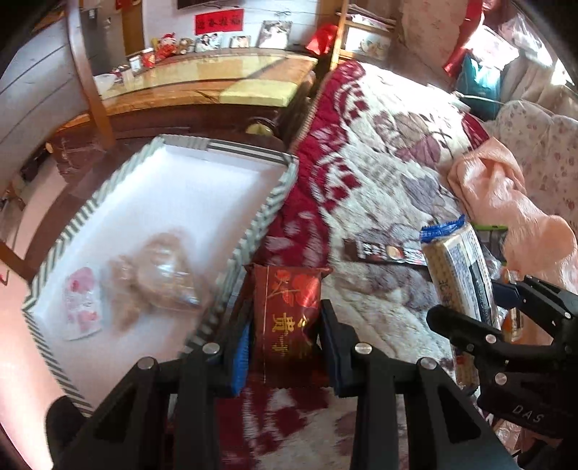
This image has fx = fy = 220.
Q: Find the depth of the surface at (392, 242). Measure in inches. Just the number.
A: 9.4
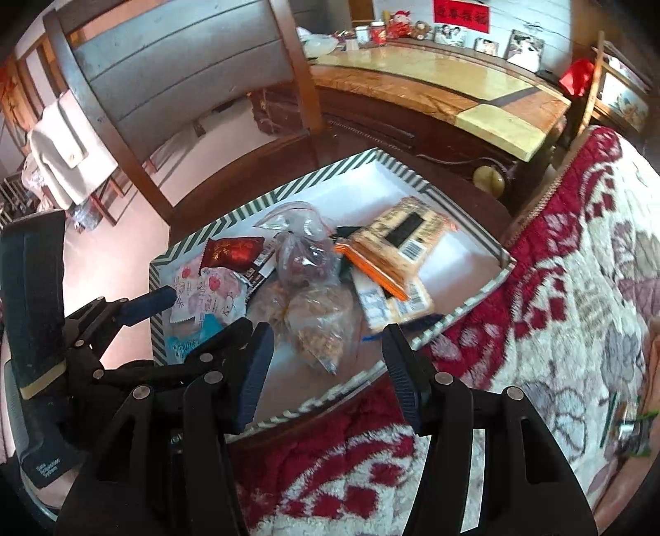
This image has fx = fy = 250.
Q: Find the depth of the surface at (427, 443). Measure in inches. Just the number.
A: 6.2
